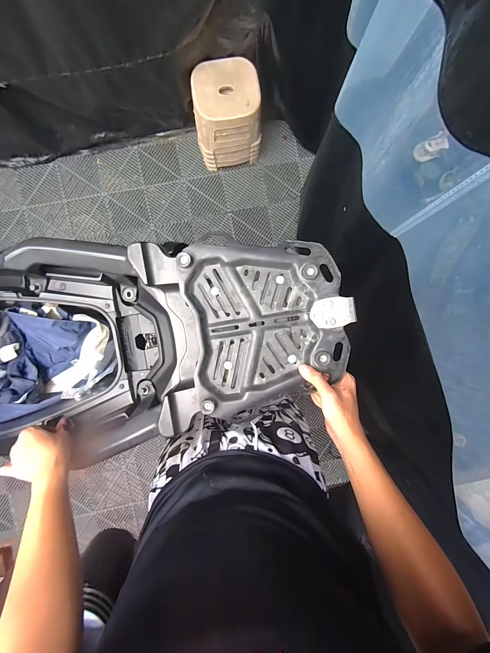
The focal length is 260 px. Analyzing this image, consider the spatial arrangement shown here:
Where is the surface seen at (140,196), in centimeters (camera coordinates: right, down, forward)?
(-53.7, -66.7, 134.6)

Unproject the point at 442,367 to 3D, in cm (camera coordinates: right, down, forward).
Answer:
(47.9, 9.9, 63.5)

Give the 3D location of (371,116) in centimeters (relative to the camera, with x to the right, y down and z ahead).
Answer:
(28.9, -48.1, 59.9)

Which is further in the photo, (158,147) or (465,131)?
(158,147)

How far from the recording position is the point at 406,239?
665 mm

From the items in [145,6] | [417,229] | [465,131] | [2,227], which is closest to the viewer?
[465,131]

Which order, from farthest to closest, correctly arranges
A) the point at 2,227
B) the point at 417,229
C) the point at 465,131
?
1. the point at 2,227
2. the point at 417,229
3. the point at 465,131

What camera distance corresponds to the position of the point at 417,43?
46.5 cm

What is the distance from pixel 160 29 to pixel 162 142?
0.514 m

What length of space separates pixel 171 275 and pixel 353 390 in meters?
0.341

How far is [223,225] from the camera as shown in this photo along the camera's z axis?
135.8 centimetres

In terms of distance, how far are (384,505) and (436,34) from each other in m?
0.732

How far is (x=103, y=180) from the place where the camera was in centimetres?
133.7

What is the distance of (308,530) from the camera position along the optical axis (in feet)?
1.082

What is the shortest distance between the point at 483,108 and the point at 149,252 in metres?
0.524

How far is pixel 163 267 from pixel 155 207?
110.6cm

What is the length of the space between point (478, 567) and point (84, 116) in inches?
77.88

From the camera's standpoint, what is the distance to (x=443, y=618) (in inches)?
11.00

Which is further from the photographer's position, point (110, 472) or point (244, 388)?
point (110, 472)

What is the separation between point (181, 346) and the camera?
0.461 m

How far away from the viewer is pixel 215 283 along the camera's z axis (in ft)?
1.374

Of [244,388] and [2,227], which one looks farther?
[2,227]

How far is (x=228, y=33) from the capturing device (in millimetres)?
915
